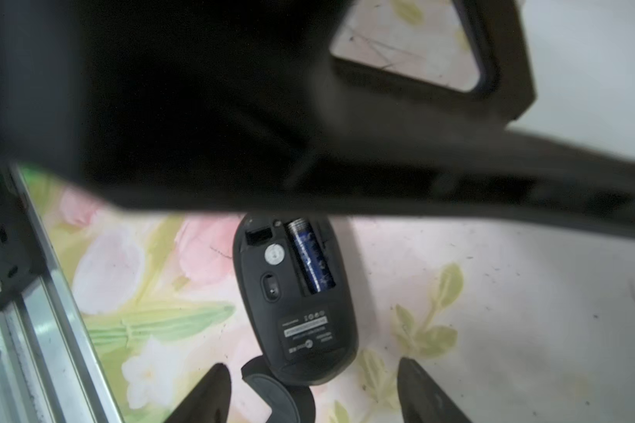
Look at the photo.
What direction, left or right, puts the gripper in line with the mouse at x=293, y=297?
Left

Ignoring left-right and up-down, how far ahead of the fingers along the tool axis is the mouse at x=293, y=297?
Around 4.6 cm

